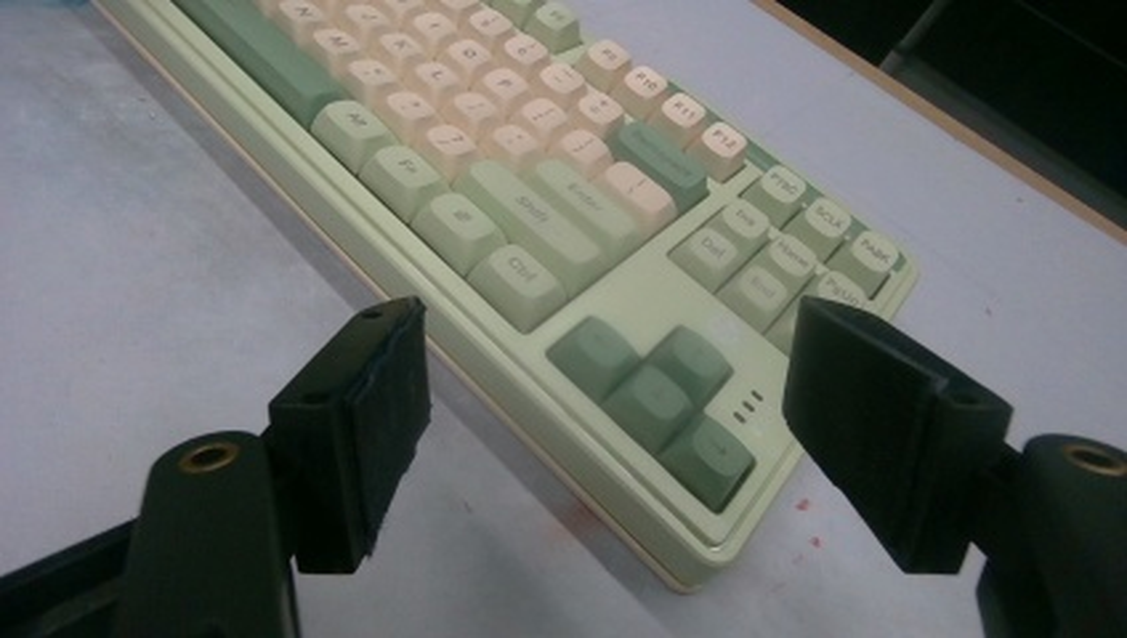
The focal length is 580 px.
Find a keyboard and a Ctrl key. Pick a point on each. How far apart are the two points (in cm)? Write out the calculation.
Keyboard: at (522, 179), depth ≈ 18.2 cm
Ctrl key: at (514, 283), depth ≈ 15.2 cm
Offset in the image plane ≈ 3.4 cm
Depth offset = 18.2 − 15.2 = 3.0 cm
Straight-line distance = √(offset in the image plane² + depth offset²) = √(3.4² + 3.0²) = 4.5 cm
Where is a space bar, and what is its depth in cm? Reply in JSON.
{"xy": [251, 41], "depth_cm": 18.1}
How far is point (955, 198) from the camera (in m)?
0.33
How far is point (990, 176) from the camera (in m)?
0.36
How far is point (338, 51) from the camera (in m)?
0.19
